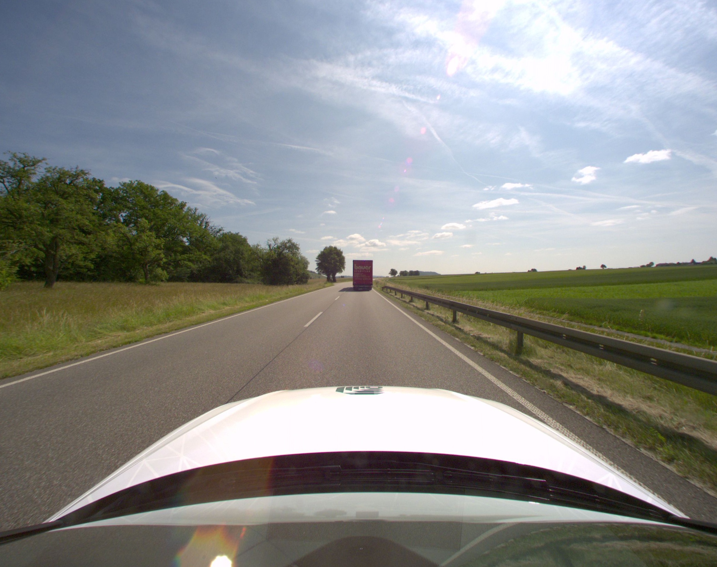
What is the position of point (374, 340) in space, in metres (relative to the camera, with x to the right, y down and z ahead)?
(0.39, 1.38, 7.06)

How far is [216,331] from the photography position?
350 inches

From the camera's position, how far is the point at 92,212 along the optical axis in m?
26.4

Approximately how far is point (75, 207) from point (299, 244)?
27.1 m

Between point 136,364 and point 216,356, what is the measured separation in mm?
1402

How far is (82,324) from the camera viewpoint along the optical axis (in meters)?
9.96

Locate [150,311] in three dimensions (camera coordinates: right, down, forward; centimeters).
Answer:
(-914, 122, 1250)

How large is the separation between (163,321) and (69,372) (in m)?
7.14

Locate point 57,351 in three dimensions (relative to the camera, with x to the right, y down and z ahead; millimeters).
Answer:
(-7685, 1710, 7256)

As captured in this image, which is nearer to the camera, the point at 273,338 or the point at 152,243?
the point at 273,338

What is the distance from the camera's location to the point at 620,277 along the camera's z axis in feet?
178

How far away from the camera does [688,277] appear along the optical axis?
4566 centimetres

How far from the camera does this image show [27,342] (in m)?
6.90

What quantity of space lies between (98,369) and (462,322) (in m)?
9.20

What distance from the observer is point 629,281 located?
46206 millimetres

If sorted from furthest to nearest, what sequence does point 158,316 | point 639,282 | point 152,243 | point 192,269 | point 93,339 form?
point 192,269 > point 639,282 > point 152,243 > point 158,316 > point 93,339

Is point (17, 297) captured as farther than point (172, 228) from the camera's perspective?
No

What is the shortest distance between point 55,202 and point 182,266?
58204 millimetres

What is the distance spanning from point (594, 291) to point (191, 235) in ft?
262

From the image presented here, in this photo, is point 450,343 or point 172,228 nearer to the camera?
point 450,343

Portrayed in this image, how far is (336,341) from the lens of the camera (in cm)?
706

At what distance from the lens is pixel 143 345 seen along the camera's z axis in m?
7.03

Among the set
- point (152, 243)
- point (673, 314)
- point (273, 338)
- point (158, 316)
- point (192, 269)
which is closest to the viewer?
point (273, 338)
